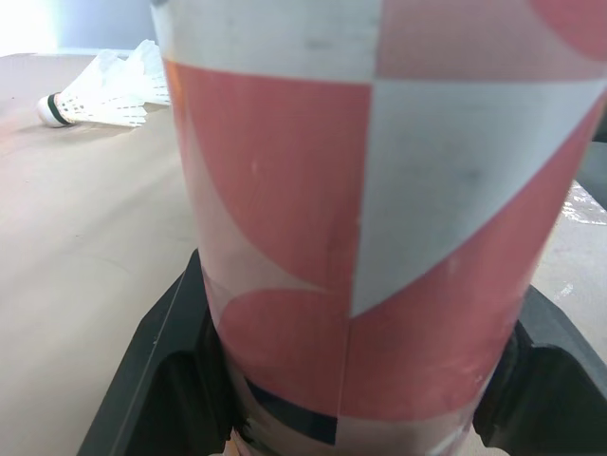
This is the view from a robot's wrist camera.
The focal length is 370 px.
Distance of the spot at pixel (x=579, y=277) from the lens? approx. 5.4 inches
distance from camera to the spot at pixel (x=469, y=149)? approx. 1.7 inches
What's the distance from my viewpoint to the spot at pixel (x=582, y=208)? approx. 7.2 inches
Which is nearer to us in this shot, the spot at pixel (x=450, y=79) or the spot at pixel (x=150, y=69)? the spot at pixel (x=450, y=79)
